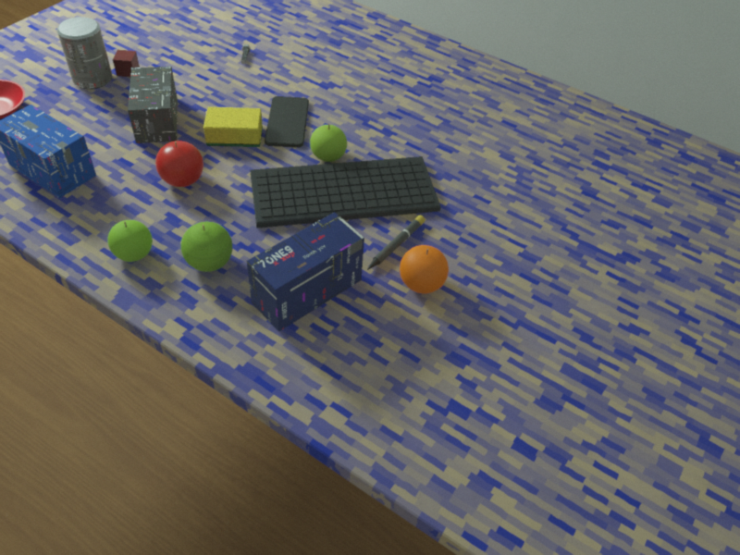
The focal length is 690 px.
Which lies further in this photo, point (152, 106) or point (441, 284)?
point (152, 106)

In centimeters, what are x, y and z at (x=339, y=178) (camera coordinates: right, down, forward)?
(-5.0, -16.7, 115.1)

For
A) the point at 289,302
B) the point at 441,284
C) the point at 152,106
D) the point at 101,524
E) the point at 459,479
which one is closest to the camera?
the point at 459,479

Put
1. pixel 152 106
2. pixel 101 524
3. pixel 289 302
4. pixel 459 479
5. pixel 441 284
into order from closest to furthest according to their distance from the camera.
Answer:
pixel 459 479 → pixel 289 302 → pixel 441 284 → pixel 152 106 → pixel 101 524

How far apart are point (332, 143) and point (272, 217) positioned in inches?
6.96

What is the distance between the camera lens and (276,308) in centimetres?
92.0

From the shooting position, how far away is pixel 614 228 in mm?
1134

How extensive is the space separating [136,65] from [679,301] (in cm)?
107.1

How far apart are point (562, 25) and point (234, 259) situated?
0.80m

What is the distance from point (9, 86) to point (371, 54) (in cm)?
69.9

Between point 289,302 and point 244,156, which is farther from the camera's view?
point 244,156

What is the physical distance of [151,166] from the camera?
3.832 ft

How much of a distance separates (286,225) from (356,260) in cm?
16.9

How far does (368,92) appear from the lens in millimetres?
1346

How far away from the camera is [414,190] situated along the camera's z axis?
1142 mm

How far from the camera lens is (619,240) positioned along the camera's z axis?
111.6cm

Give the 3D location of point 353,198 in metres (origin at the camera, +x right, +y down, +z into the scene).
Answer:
(-0.026, -0.129, 1.122)

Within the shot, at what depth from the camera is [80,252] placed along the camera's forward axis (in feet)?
3.39

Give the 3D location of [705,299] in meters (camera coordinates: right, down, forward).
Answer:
(0.510, 0.033, 1.042)

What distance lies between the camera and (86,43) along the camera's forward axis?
1.23 meters

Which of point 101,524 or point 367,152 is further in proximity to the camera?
point 101,524

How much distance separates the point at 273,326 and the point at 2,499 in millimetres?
1151

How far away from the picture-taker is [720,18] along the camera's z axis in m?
1.17
